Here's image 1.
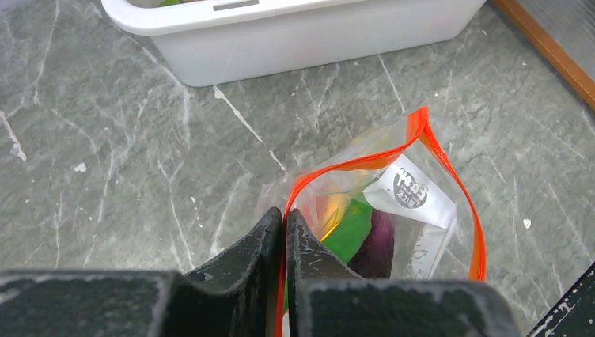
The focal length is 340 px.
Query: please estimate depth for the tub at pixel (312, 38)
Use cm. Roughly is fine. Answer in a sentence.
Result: The camera is separated from the tub at pixel (312, 38) by 36 cm.
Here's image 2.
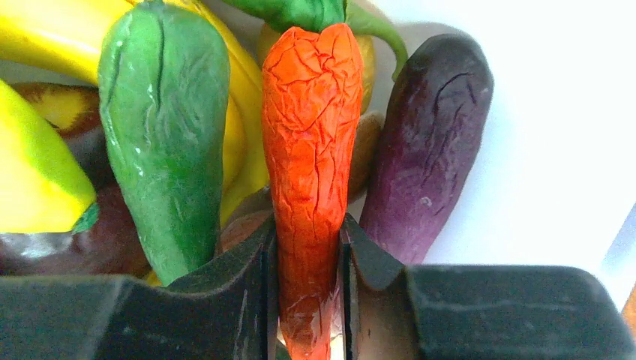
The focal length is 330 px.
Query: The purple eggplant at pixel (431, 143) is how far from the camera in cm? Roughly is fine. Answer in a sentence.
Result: The estimated depth of the purple eggplant at pixel (431, 143) from the camera is 14 cm.
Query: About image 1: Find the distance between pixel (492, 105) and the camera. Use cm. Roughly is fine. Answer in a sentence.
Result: The estimated depth of pixel (492, 105) from the camera is 42 cm.
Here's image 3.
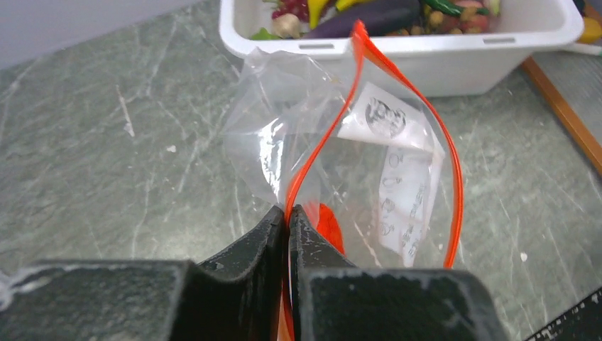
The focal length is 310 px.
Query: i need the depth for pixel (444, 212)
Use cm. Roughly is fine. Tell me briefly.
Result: The camera is separated from pixel (444, 212) by 42 cm.
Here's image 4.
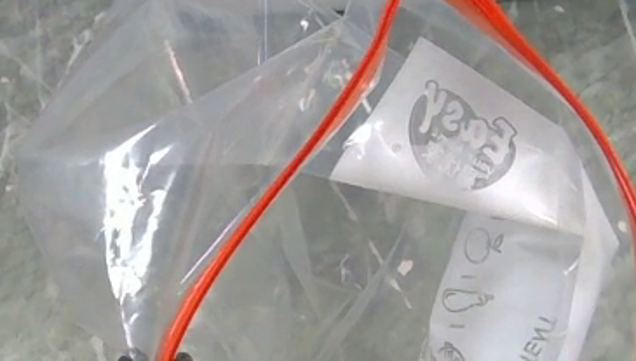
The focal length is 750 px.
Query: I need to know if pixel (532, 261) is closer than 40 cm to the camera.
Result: yes
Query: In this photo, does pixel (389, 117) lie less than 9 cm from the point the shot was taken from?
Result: no
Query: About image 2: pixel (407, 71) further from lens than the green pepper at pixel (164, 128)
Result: yes
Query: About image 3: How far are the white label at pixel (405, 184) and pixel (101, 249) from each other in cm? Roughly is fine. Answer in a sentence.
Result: The distance from the white label at pixel (405, 184) to pixel (101, 249) is 39 cm.
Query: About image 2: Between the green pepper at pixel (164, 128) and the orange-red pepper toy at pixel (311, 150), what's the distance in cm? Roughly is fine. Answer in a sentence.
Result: The orange-red pepper toy at pixel (311, 150) lies at a distance from the green pepper at pixel (164, 128) of about 4 cm.
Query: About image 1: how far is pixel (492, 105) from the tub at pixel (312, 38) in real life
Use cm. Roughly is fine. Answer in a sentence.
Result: As the crow flies, the tub at pixel (312, 38) to pixel (492, 105) is 24 cm.
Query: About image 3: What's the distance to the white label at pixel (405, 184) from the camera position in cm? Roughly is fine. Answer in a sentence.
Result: The white label at pixel (405, 184) sits 17 cm from the camera.
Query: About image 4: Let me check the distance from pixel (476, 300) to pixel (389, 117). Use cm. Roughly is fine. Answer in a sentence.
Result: The actual distance between pixel (476, 300) and pixel (389, 117) is close to 4 cm.
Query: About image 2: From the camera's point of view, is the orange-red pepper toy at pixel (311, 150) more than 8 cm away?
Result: yes
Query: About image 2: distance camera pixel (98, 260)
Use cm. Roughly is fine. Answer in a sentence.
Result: From the look of it, pixel (98, 260) is 11 cm from the camera.
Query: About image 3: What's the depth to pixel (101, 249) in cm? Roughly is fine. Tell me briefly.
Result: The depth at pixel (101, 249) is 39 cm.
